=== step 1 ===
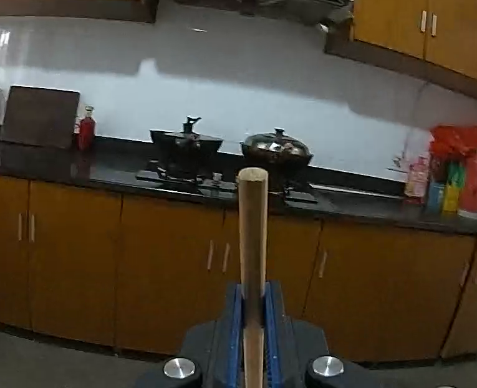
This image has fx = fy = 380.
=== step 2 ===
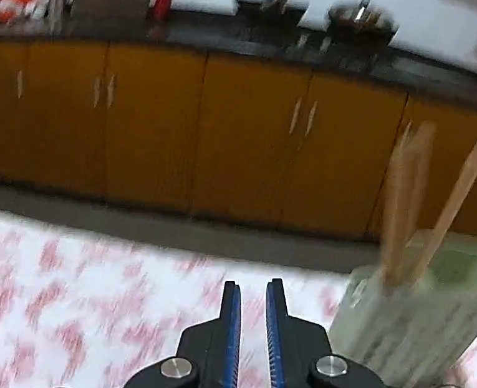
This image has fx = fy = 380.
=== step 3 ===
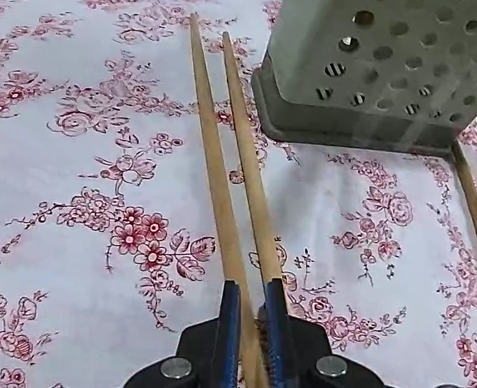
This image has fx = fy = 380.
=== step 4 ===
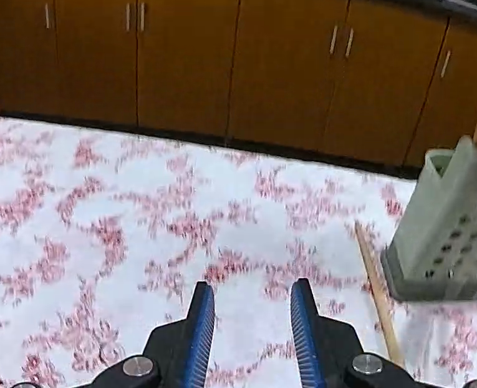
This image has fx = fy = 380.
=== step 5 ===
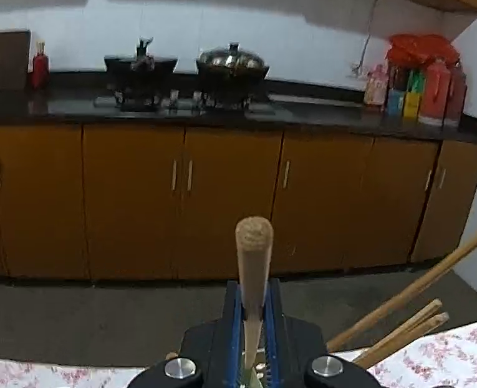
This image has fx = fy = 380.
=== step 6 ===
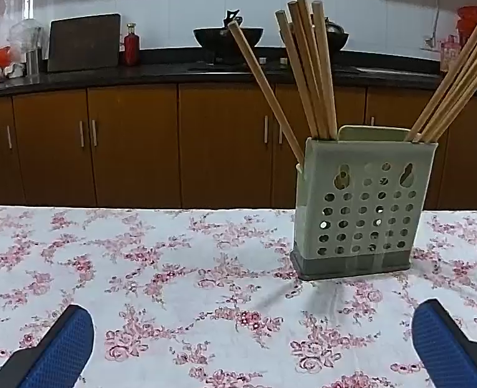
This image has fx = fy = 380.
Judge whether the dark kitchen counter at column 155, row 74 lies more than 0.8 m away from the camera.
yes
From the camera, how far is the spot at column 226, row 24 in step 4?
About 1.29 m from the camera.
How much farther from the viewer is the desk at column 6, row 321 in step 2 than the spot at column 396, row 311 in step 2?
Around 0.07 m deeper.
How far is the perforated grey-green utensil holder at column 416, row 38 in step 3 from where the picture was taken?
That's 0.15 m.
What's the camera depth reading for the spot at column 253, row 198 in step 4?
Depth: 0.36 m.
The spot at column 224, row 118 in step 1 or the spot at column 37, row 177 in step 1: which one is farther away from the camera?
The spot at column 224, row 118 in step 1.
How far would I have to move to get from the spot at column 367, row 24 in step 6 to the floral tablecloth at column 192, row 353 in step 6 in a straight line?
I'd say 2.06 m.
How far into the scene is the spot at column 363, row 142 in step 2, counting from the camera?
It's about 1.42 m away.
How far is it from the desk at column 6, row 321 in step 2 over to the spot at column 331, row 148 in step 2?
Roughly 1.31 m in a straight line.
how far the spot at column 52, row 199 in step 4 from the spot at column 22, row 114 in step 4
Around 1.63 m, point to point.
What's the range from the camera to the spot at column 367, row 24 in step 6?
About 1.89 m.
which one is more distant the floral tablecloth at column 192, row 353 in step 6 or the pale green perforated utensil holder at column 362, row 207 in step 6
Looks like the pale green perforated utensil holder.
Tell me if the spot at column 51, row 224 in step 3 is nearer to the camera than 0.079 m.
no
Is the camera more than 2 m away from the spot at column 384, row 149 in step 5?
no
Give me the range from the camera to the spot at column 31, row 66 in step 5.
I'd estimate 1.64 m.
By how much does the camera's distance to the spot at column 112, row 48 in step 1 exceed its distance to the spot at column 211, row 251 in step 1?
Just about 0.36 m.
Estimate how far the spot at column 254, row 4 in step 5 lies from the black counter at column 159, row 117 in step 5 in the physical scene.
roughly 0.89 m
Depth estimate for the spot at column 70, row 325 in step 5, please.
Estimated at 1.35 m.
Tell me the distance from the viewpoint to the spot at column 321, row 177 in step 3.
I'd say 0.18 m.
